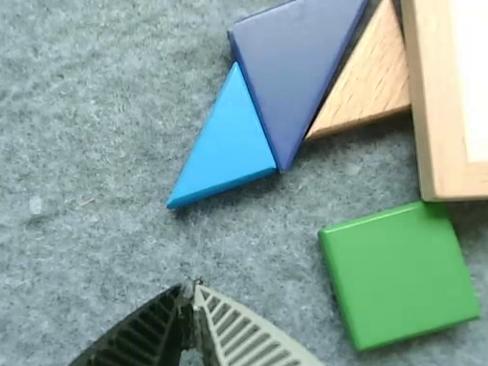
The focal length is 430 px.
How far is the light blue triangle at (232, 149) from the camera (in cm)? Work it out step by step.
True span ≈ 2.4 cm
Edge pixels: (200, 134), (274, 170)
Span in pixels = √((274 − 200)² + (170 − 134)²) = 82 px
Depth = focal length × true span / span in pixels = 430 × 2.4 / 82 = 12.6 cm
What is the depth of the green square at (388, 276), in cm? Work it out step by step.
True span ≈ 3.5 cm
Edge pixels: (335, 292), (462, 255)
Span in pixels = √((462 − 335)² + (292 − 255)²) = 132 px
Depth = focal length × true span / span in pixels = 430 × 3.5 / 132 = 11.4 cm
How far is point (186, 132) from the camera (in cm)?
13.6
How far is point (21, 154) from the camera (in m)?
0.142
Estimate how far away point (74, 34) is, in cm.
14.2
